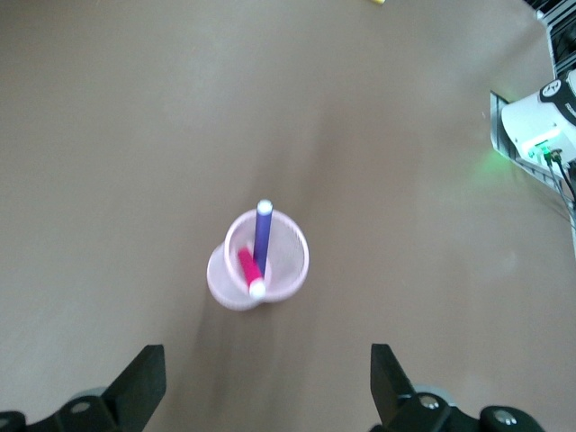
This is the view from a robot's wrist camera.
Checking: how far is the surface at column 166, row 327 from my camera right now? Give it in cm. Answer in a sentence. The z-distance from the camera to the surface at column 166, row 327 is 36.5 cm.
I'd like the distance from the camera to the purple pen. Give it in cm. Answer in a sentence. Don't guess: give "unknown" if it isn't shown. From the viewpoint of this photo, the purple pen is 33.8 cm away.
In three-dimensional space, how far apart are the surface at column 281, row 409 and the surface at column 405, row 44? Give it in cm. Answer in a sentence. Going straight from the surface at column 281, row 409 to the surface at column 405, row 44 covers 72.2 cm.
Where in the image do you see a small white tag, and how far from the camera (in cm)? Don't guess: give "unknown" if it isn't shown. unknown
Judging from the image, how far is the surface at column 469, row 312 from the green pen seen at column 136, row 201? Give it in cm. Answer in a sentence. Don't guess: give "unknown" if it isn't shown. unknown
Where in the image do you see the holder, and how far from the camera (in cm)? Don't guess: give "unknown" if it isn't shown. column 290, row 270, 39.2 cm
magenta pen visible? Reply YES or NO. YES
